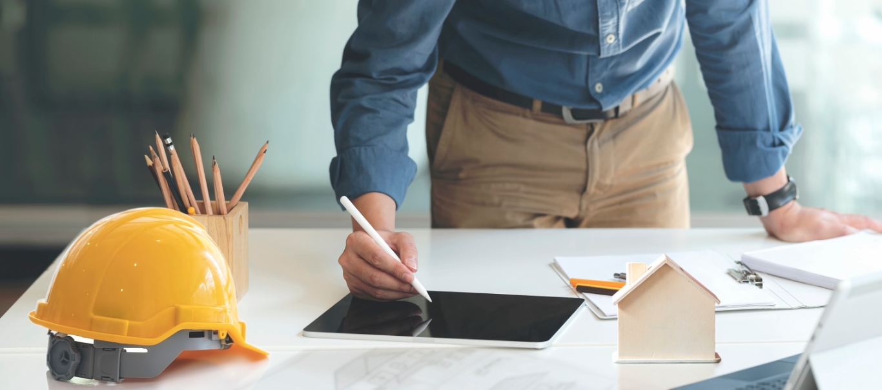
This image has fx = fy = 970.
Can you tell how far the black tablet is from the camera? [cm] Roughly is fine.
The camera is 93 cm from the black tablet.
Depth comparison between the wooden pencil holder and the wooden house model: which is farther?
It's the wooden pencil holder.
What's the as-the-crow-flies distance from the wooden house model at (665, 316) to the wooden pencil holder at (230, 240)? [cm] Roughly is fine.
My estimate is 44 cm.
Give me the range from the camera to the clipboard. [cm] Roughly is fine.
Roughly 108 cm from the viewpoint.
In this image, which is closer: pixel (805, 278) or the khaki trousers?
Should be pixel (805, 278).
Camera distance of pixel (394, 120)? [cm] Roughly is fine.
That's 119 cm.
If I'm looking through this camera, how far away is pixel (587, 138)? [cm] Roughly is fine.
I'd say 139 cm.
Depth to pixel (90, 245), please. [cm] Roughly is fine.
Somewhere near 79 cm.
